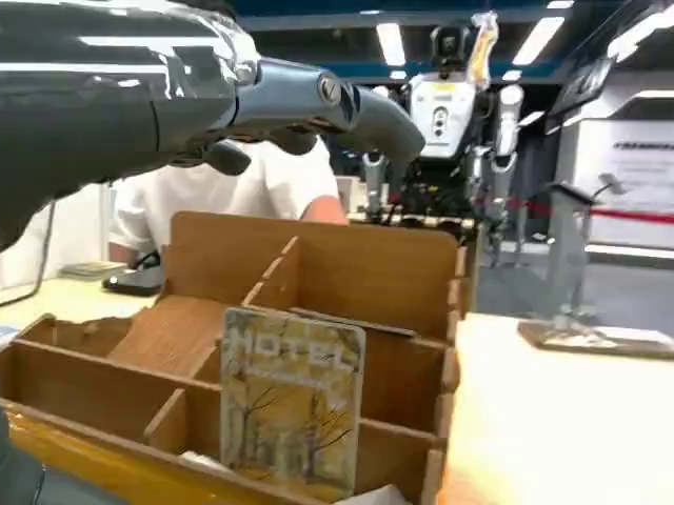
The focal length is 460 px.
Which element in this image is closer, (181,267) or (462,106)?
(181,267)

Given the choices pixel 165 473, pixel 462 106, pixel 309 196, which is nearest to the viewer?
pixel 165 473

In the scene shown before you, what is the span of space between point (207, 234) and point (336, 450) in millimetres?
171

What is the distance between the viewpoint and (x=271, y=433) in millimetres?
166

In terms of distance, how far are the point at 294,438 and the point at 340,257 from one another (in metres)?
0.12

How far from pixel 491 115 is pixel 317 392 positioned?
1.73 metres

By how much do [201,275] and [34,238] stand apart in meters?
0.38

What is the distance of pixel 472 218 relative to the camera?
5.600ft

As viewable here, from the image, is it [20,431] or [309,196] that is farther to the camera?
[309,196]

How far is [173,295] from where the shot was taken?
29.7 cm

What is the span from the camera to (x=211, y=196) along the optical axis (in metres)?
0.82

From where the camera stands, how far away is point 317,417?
16.0 cm

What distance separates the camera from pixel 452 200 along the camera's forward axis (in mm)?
1722

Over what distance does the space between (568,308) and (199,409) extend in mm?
2361

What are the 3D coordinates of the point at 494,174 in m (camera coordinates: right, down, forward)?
(0.543, -0.274, 1.650)

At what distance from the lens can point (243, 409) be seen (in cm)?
16.7

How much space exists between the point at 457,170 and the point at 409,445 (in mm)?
1677

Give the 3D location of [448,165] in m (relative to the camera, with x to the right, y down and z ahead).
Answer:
(0.392, -0.311, 1.681)

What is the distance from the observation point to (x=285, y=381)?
0.16 meters

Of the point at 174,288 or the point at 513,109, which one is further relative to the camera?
the point at 513,109

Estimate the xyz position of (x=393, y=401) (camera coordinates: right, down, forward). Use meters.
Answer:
(0.023, 0.063, 0.195)

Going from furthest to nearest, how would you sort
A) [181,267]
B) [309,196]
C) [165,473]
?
1. [309,196]
2. [181,267]
3. [165,473]

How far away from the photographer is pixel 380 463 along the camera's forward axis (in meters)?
0.16
